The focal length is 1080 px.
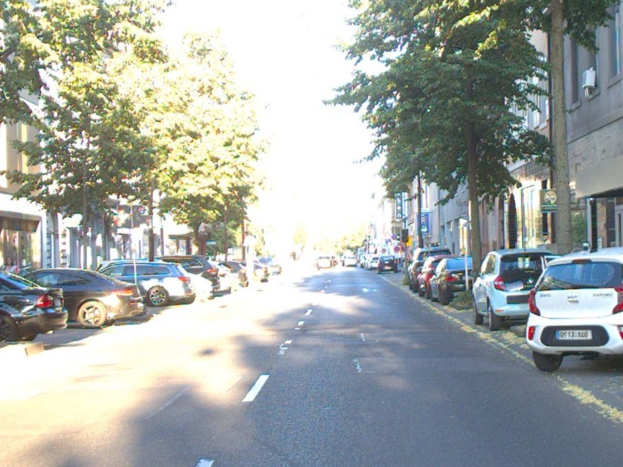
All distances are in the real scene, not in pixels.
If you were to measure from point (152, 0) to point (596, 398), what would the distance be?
11548 mm

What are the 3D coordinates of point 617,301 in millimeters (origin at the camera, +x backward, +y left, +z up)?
(-13090, -3739, -797)

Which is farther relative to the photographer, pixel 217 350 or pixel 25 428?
pixel 217 350

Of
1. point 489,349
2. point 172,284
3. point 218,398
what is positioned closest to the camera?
point 218,398

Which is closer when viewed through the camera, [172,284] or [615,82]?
[615,82]

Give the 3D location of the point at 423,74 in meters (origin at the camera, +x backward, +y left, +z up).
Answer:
(-29.29, -3.05, 4.10)

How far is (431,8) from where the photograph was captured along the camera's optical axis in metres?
18.3

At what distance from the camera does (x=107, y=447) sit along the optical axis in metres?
9.06

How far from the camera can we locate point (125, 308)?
2655 centimetres

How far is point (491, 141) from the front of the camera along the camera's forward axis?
31.8m

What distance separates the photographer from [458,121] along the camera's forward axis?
2821 cm

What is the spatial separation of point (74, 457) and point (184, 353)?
937 centimetres

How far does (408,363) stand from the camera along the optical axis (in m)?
15.5

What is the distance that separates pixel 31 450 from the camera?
9110mm

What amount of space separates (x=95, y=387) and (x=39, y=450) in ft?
14.9

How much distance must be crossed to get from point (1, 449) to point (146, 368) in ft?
22.6

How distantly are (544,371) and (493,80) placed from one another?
51.9ft

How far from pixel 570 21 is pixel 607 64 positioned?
9076 millimetres

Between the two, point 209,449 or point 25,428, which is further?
point 25,428

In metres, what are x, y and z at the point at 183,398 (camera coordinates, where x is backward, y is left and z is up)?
(-12.21, 1.43, -1.76)

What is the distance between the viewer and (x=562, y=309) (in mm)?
13569

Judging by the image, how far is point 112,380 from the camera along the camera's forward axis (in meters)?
14.5

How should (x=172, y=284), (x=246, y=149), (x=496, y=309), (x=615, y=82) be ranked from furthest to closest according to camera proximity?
(x=246, y=149), (x=172, y=284), (x=615, y=82), (x=496, y=309)
